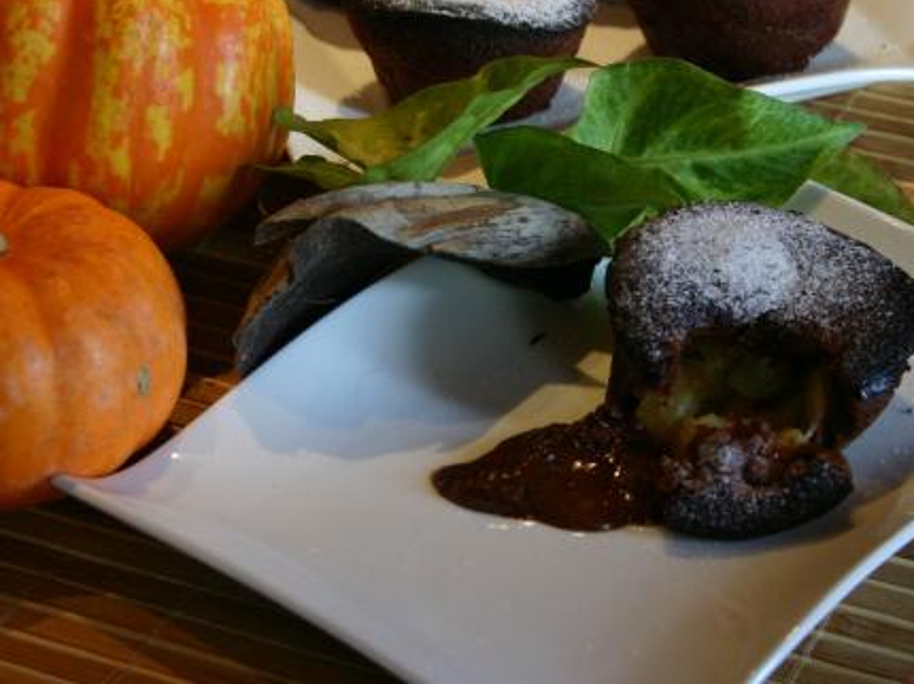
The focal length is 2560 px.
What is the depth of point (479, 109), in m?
0.615
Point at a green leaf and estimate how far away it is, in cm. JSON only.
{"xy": [430, 120], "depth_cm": 63.3}
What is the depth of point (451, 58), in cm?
69.9
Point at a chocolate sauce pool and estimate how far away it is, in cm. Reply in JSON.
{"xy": [564, 474], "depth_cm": 56.1}
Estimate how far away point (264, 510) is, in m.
0.551
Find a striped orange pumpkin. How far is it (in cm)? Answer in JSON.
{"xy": [81, 56], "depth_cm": 61.2}
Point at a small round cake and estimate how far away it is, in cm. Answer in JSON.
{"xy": [755, 357], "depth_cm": 57.9}
